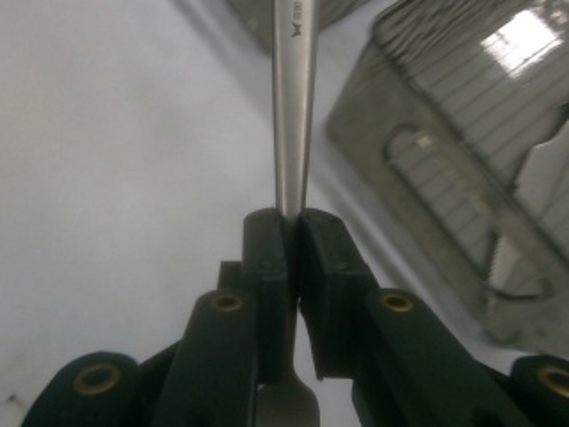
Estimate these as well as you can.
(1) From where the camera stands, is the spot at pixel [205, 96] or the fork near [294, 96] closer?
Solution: the fork near [294, 96]
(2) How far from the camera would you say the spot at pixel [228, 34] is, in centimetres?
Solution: 21.8 centimetres
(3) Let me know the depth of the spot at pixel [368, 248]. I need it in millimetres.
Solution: 205 millimetres
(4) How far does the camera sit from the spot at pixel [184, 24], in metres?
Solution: 0.215 metres
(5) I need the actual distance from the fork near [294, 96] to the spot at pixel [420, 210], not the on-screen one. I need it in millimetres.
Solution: 116 millimetres
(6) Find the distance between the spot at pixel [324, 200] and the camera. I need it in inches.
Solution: 8.1 inches
